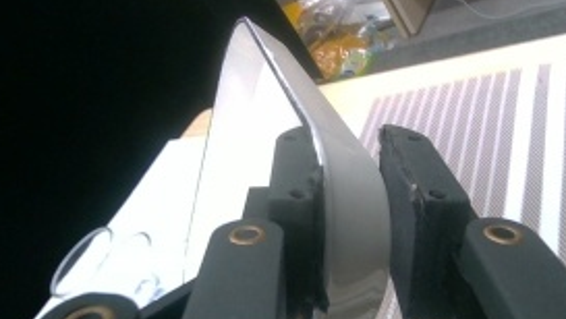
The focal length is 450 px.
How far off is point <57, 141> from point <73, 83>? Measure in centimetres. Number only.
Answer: 17.5
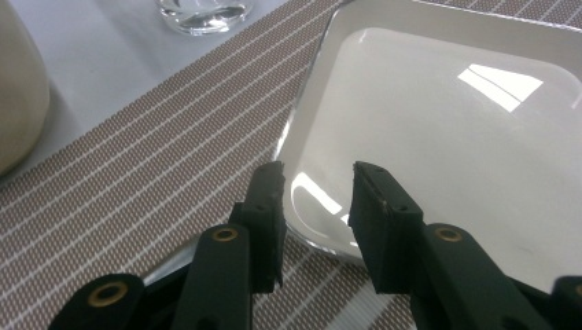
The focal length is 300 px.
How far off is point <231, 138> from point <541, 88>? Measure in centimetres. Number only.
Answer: 17.1
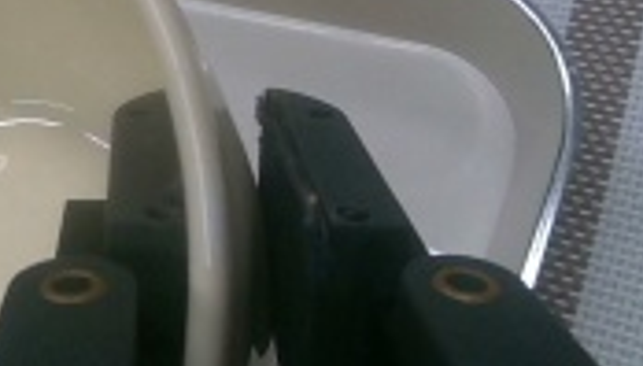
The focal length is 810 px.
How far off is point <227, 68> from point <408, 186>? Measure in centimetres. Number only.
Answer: 4.5
